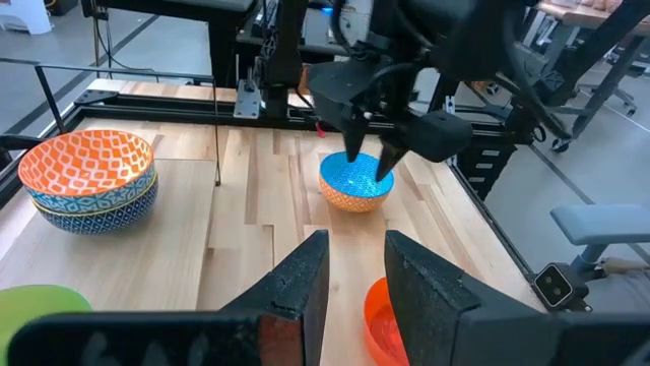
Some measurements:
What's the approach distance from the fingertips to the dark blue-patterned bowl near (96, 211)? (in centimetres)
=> About 20.6 centimetres.
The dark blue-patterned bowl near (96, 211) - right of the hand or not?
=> No.
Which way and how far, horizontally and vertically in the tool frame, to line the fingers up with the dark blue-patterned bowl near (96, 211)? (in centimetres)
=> Left by 24.6 centimetres and down by 8.3 centimetres.
